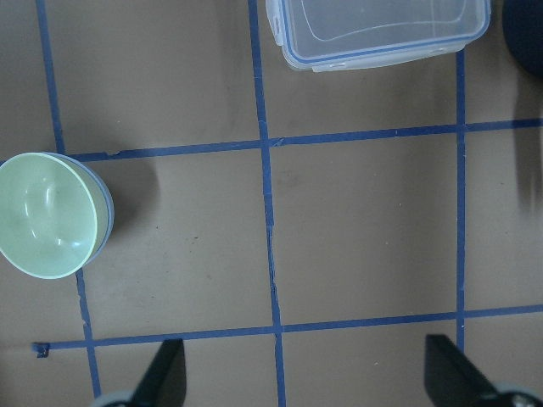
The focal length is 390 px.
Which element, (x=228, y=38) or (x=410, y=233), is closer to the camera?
(x=228, y=38)

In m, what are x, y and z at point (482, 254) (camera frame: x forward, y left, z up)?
(0.501, -0.266, -0.065)

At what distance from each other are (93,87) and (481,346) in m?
0.590

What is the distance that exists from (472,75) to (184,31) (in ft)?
1.121

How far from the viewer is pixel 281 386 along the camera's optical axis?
52.8 cm

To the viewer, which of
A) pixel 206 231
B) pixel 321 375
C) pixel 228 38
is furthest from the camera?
pixel 321 375

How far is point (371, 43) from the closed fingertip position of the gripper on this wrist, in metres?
0.323

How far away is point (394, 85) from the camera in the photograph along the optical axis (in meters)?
0.467

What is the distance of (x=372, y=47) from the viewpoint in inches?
15.23

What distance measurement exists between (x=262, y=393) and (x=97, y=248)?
0.943ft

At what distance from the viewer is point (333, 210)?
19.28 inches

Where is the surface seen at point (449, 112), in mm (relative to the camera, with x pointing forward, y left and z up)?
(472, -211, 109)

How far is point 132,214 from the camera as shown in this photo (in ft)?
1.613

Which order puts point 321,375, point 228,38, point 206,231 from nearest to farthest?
point 228,38
point 206,231
point 321,375

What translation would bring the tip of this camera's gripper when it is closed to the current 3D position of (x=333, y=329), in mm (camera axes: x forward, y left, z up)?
(355, -67, -107)

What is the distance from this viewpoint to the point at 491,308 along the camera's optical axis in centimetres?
51.3

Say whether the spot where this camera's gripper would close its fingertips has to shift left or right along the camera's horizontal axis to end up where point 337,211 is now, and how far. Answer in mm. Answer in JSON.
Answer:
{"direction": "right", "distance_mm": 68}

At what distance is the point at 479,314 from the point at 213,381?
362mm

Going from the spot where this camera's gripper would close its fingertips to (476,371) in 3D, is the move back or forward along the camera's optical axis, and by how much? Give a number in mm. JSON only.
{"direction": "back", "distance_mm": 43}

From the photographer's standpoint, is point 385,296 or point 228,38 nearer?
point 228,38

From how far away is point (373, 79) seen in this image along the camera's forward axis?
465mm

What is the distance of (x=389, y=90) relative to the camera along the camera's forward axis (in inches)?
18.41

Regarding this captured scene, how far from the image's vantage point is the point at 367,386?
1.735 feet

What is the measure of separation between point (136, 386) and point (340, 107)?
1.474ft

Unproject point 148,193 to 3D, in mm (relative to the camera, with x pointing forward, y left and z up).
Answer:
(487, 154, 12)

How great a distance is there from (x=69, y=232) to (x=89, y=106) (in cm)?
15.4

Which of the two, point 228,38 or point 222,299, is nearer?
point 228,38
